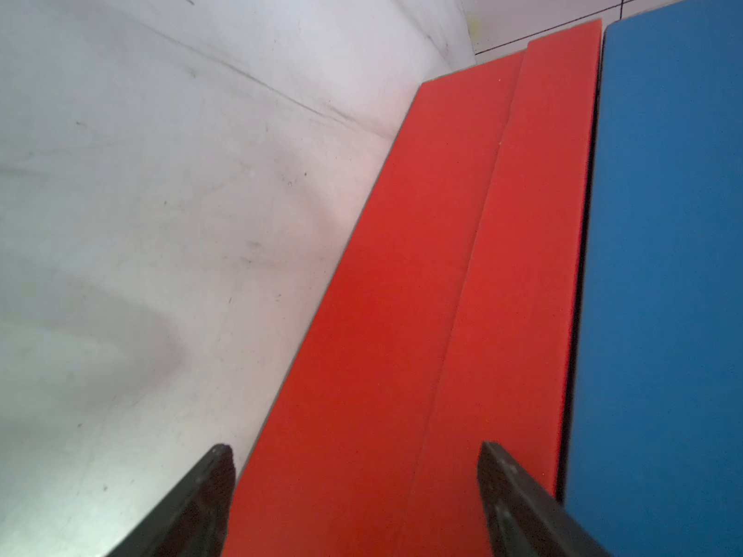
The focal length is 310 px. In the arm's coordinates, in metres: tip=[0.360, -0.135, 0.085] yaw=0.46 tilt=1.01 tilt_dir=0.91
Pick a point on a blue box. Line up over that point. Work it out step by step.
Blue box: at (684, 241)
Spot straight below the gripper: (216, 396)
Offset right in the image ≈ 0.084 m
Offset up in the image ≈ 0.061 m
Image right, in the arm's axes = (cos(yaw), sin(yaw)) = (cos(0.46), sin(0.46)) = (0.896, 0.444)
Image up, in the arm's axes = (-sin(yaw), cos(yaw)) = (-0.444, 0.896)
Move = offset right × image right + offset up × image up = 0.084 × (0.896, 0.444) + 0.061 × (-0.444, 0.896) = (0.048, 0.092) m
New position = tip + move = (0.360, -0.135) + (0.048, 0.092) = (0.408, -0.043) m
Length of the move = √(0.048² + 0.092²) = 0.104 m
Lined up before the move (within 0.02 m)? 0.104 ≥ 0.02, so no
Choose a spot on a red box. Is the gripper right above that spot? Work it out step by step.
Red box: at (394, 313)
Spot straight below the gripper: (216, 396)
Offset right in the image ≈ 0.063 m
Offset up in the image ≈ 0.029 m
Image right, in the arm's axes = (cos(yaw), sin(yaw)) = (cos(0.46), sin(0.46)) = (0.896, 0.444)
Image up, in the arm's axes = (-sin(yaw), cos(yaw)) = (-0.444, 0.896)
Move = offset right × image right + offset up × image up = 0.063 × (0.896, 0.444) + 0.029 × (-0.444, 0.896) = (0.044, 0.054) m
New position = tip + move = (0.360, -0.135) + (0.044, 0.054) = (0.404, -0.081) m
Length of the move = √(0.044² + 0.054²) = 0.070 m
Lined up (within 0.02 m)? 0.070 ≥ 0.02, so no
